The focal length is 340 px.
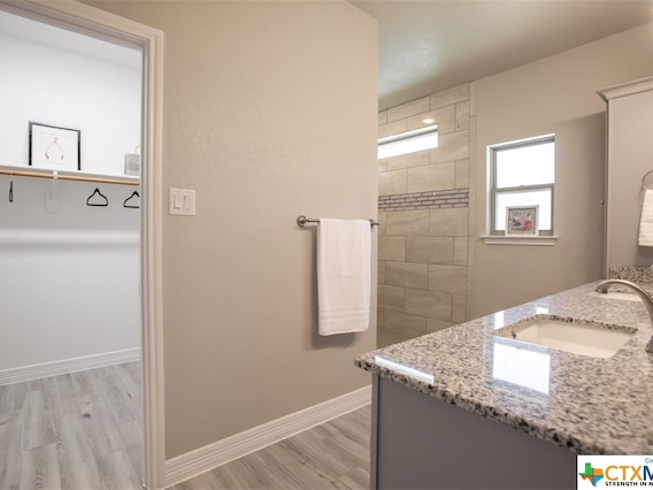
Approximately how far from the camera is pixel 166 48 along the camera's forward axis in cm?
139

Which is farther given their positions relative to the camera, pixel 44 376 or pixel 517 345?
pixel 44 376

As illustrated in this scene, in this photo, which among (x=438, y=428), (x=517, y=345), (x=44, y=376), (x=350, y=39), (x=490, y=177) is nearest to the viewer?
(x=438, y=428)

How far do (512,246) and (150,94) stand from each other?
2.79 meters

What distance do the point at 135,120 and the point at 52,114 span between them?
0.57m

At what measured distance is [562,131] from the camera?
260 cm

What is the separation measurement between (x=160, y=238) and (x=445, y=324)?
106 inches

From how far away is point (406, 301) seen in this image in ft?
11.5

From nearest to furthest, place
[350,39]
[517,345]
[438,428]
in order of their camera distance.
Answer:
1. [438,428]
2. [517,345]
3. [350,39]

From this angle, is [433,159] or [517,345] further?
[433,159]

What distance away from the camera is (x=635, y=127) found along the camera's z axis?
2.05 metres

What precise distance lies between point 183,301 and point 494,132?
280 cm

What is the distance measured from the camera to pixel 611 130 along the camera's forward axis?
2.12 m

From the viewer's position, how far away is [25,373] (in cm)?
237

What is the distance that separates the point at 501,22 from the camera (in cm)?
222

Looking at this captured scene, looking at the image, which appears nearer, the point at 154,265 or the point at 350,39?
the point at 154,265

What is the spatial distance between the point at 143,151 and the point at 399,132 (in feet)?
9.12

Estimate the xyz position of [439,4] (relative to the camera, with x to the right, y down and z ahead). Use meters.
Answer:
(0.66, -1.42, 2.03)

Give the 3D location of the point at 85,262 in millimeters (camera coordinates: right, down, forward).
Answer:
(-1932, 143, 2614)

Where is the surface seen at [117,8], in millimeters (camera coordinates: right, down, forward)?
(-818, -924, 1283)

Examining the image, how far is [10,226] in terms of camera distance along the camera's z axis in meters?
2.30

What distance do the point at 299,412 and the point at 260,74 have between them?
182 cm

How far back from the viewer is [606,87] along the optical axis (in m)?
2.19
